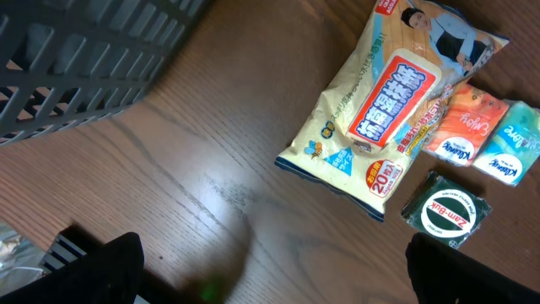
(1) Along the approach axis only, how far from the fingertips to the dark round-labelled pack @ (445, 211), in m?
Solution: 0.16 m
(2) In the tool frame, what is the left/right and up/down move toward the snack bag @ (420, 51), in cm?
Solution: 13 cm right; 5 cm up
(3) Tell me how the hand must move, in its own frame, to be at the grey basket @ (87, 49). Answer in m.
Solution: 0.11 m left; 0.06 m up; 0.11 m forward
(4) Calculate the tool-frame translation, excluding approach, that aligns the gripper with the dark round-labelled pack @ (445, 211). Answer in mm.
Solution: 184 mm right; 110 mm down
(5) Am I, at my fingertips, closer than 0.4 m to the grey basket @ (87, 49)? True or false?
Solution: true
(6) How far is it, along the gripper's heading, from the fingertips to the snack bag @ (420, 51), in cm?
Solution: 18 cm
